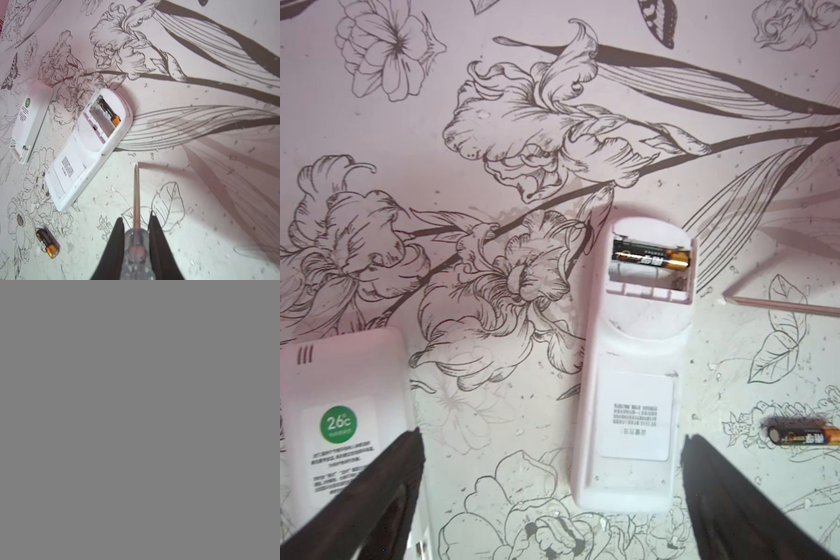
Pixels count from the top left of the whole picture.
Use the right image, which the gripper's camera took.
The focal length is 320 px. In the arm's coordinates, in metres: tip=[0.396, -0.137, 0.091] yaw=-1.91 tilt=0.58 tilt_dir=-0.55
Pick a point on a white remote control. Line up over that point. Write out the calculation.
White remote control: pixel (634, 369)
Spot straight below the gripper: (526, 387)
Offset right in the picture ≈ 0.056 m
Offset up in the picture ≈ 0.011 m
Picture right, in the arm's axes = (cos(yaw), sin(yaw)) = (cos(-1.91), sin(-1.91)) = (-0.333, -0.943)
Picture up, in the arm's axes = (-sin(yaw), cos(yaw)) = (0.943, -0.333)
Move = offset right × picture right + offset up × picture up = 0.056 × (-0.333, -0.943) + 0.011 × (0.943, -0.333) = (-0.008, -0.056) m
Target = tip + move = (0.396, -0.137) + (-0.008, -0.056) = (0.388, -0.193) m
Length of the move = √((-0.008)² + (-0.056)²) = 0.057 m
Lined up to begin with (within 0.02 m)? 0.057 ≥ 0.02, so no
